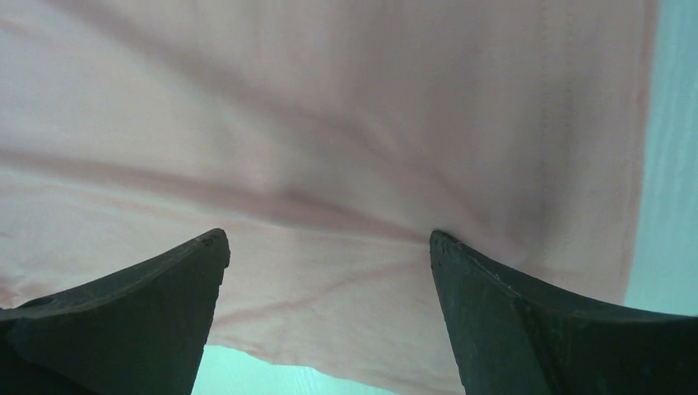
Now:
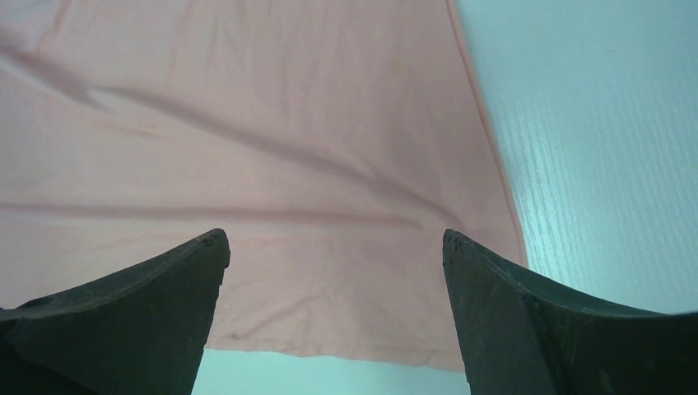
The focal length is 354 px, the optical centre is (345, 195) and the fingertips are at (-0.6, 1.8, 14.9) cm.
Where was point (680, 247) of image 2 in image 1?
out of view
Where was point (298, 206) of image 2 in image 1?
[290, 191]
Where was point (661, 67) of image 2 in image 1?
out of view
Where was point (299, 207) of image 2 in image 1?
[291, 192]
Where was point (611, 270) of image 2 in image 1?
out of view
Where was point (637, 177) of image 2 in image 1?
out of view
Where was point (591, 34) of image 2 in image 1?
out of view
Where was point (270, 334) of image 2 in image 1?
[234, 333]
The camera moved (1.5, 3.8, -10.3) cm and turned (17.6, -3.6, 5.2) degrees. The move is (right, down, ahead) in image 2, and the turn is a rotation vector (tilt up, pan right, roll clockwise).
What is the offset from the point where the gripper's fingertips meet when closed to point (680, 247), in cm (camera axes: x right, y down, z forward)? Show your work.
Match in image 1: out of view, so can't triangulate
Estimated depth ≈ 18.7 cm
Right of the camera ≈ 17.9 cm
Down from the camera ≈ 2.8 cm
From the fingertips = (right, down, depth) − fingertips = (17.9, 2.8, 18.7) − (-0.6, 1.8, 14.9) = (18.5, 1.0, 3.8) cm
Is that point where the fingertips would close? no
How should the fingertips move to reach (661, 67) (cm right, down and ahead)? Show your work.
Match in image 1: out of view, so can't triangulate
Estimated depth ≈ 18.0 cm
Right of the camera ≈ 16.3 cm
Down from the camera ≈ -6.6 cm
From the fingertips = (right, down, depth) − fingertips = (16.3, -6.6, 18.0) − (-0.6, 1.8, 14.9) = (16.9, -8.4, 3.1) cm
Is that point where the fingertips would close? no
